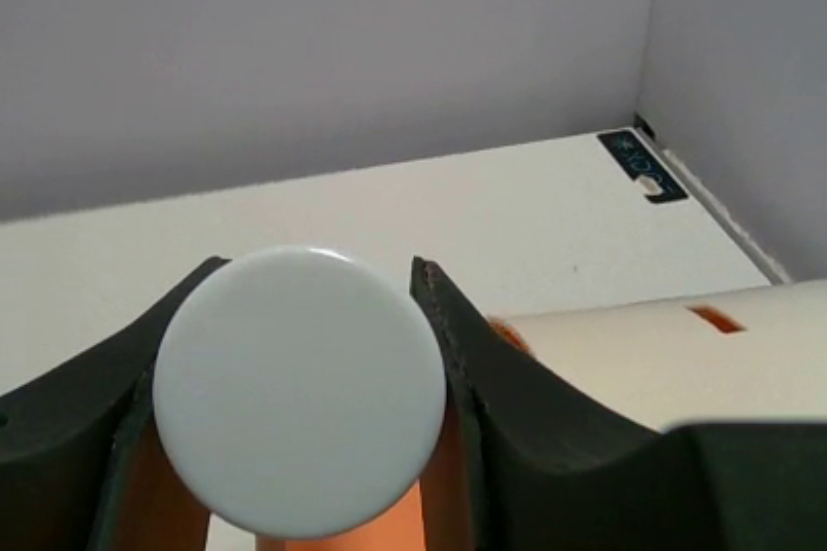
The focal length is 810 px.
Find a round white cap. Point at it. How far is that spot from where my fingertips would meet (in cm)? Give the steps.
Where the fingertips would meet: pixel (322, 280), depth ≈ 14.9 cm
Round white cap: pixel (299, 364), depth ≈ 8.1 cm
Ahead = object depth - fingertip depth = 8.1 - 14.9 = -6.8 cm
Right of the fingertips ≈ 0.1 cm
Down from the fingertips ≈ 0.1 cm
Total distance = √(ahead² + right² + down²) = √((-6.8)² + 0.1² + 0.1²) = 6.8 cm
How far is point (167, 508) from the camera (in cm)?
9.5
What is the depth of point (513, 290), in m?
0.58
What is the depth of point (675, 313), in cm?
22.8
